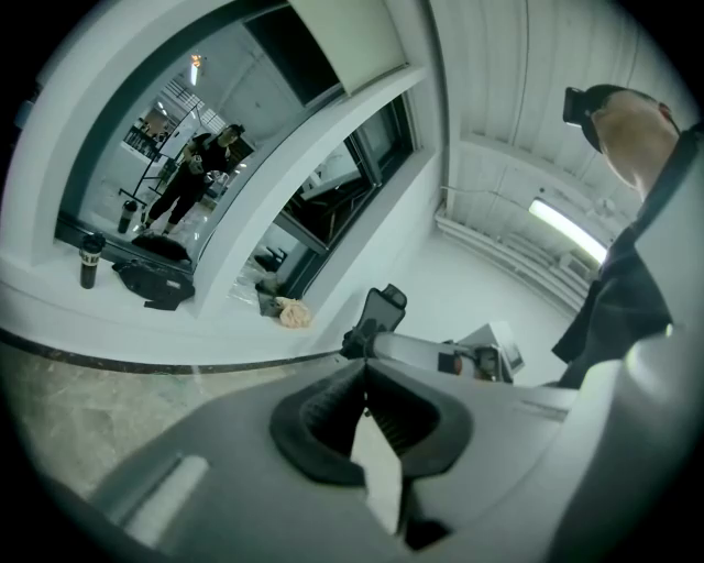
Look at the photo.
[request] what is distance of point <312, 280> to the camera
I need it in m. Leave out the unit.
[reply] 1.383
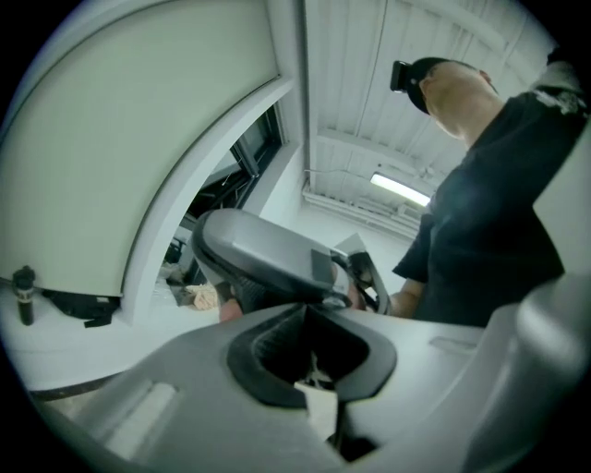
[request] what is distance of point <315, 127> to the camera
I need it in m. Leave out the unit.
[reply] 1.398
